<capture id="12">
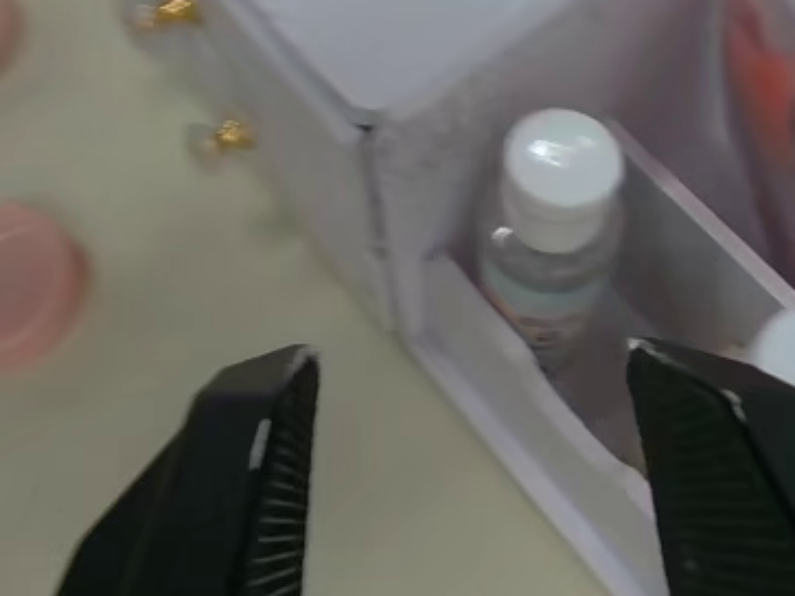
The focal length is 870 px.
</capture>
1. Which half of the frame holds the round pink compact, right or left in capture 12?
left
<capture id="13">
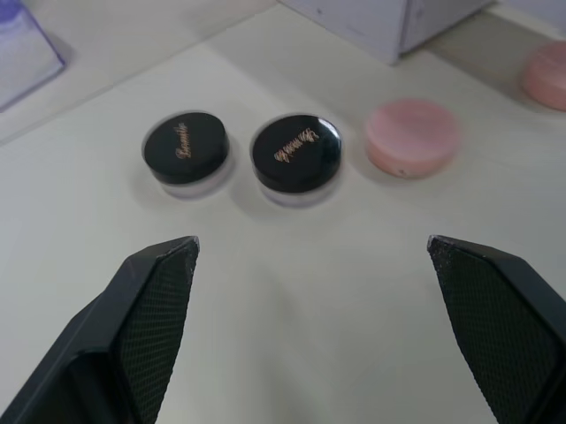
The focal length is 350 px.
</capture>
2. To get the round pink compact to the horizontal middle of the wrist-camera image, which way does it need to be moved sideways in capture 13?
left
